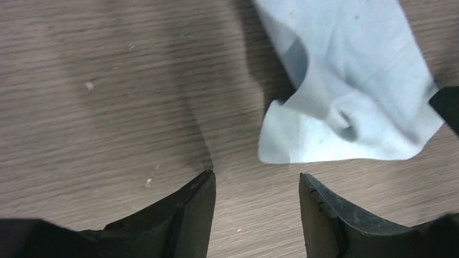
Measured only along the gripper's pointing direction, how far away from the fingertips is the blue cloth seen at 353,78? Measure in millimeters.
35 millimeters
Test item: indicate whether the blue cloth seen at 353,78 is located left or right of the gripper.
right
